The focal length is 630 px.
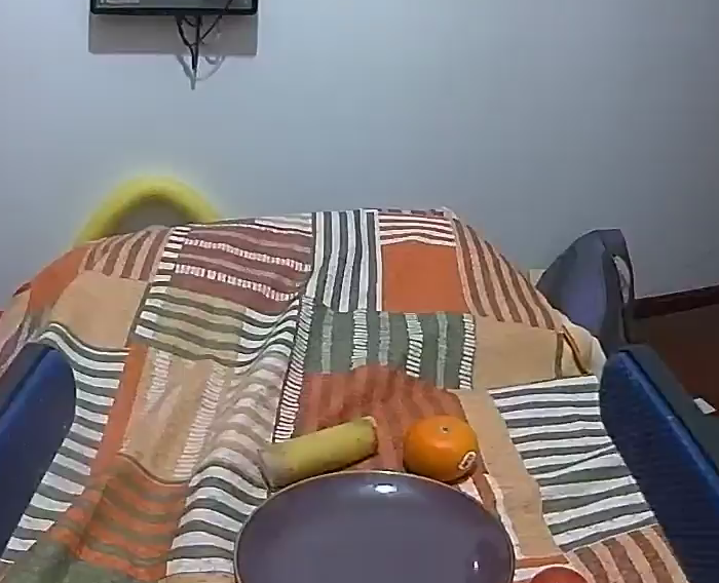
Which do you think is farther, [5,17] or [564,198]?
[564,198]

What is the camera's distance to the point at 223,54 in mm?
1404

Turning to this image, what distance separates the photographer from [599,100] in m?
1.720

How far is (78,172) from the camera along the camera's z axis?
1.427m

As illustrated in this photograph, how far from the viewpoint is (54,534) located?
0.391 metres

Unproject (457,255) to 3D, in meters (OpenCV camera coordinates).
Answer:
(0.145, -0.052, 0.927)

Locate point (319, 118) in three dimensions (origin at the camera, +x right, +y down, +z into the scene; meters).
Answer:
(-0.098, -0.430, 1.532)

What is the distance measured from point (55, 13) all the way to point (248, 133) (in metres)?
0.564

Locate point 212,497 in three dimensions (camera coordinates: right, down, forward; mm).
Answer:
(-111, 164, 466)

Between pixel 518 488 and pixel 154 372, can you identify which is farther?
pixel 154 372

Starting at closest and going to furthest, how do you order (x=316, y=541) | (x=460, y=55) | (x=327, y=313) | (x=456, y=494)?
(x=316, y=541)
(x=456, y=494)
(x=327, y=313)
(x=460, y=55)

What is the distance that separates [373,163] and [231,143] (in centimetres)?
37.2

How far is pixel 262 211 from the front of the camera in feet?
5.226

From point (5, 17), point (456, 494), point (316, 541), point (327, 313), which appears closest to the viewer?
point (316, 541)

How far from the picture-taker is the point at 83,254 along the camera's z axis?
808 millimetres

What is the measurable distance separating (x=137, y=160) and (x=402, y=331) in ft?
3.268

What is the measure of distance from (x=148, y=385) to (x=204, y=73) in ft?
3.338

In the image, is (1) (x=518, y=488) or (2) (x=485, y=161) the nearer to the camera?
(1) (x=518, y=488)

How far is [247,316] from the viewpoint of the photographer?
74.3 centimetres

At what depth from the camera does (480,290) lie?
2.819ft

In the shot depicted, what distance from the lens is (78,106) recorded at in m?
1.362

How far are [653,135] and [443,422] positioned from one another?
1.669 meters

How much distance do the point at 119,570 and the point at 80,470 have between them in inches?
4.85
